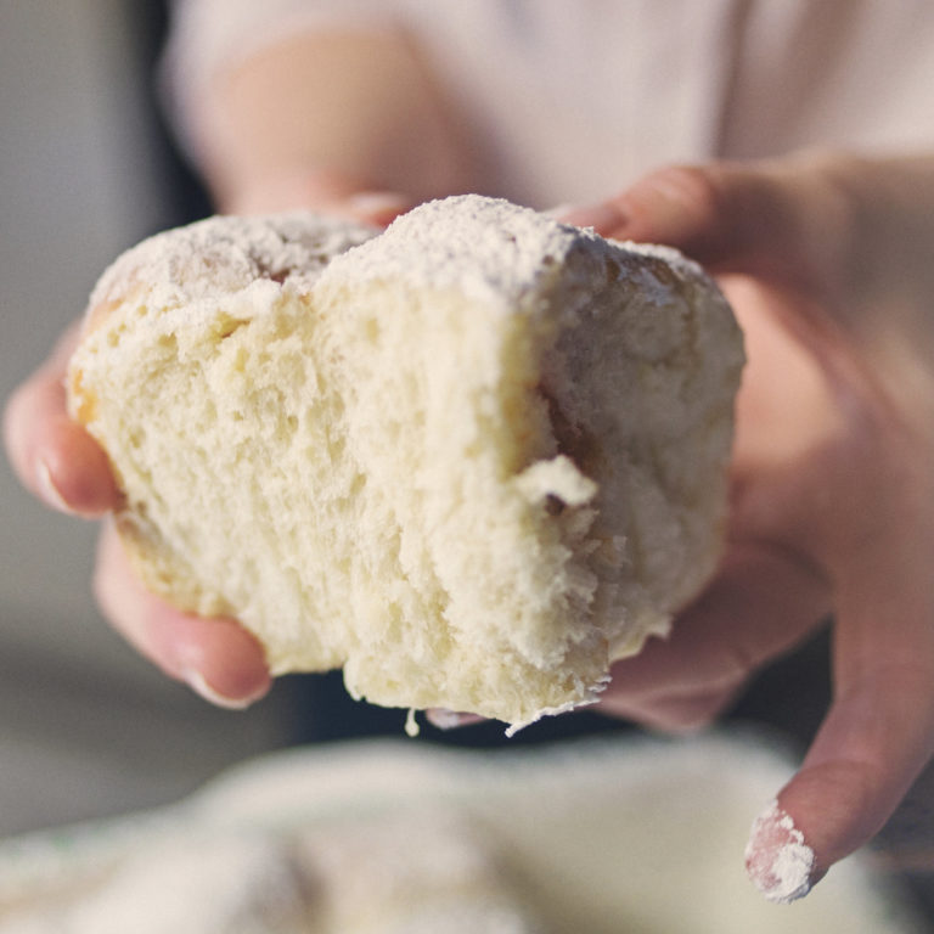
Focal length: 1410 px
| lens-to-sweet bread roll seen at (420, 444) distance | 19.2 cm |
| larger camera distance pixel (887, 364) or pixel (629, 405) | Pixel (887, 364) |
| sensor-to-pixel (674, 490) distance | 23.2 cm |
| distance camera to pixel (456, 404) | 18.1 cm |
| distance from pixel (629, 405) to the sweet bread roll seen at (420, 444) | 3.9 cm |
